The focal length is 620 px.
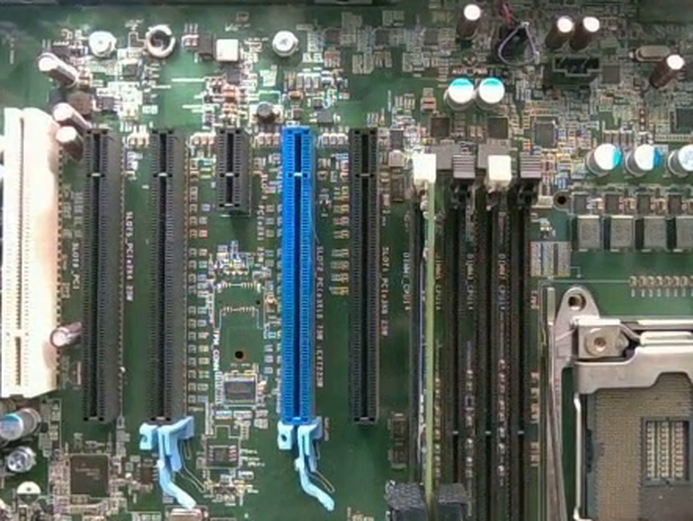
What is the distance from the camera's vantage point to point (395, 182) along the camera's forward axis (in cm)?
19.7

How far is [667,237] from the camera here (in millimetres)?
188

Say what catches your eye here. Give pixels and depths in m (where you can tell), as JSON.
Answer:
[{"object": "open CPU socket", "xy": [665, 432], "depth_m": 0.186}, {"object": "ram", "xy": [427, 330]}]

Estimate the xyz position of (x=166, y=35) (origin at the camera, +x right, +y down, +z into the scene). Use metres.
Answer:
(-0.057, -0.072, 0.205)

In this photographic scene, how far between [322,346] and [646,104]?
5.15 inches

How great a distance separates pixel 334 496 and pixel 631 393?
99 mm

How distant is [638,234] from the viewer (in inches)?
7.43

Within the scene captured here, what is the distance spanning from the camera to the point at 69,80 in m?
0.20

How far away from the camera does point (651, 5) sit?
0.19 m

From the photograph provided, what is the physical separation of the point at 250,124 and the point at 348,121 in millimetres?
32

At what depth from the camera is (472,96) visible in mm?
191

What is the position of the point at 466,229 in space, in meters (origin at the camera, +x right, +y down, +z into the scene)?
(0.038, -0.010, 0.193)

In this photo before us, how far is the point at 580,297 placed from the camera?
191 millimetres

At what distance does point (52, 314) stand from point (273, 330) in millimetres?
68

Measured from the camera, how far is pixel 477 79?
0.20 meters
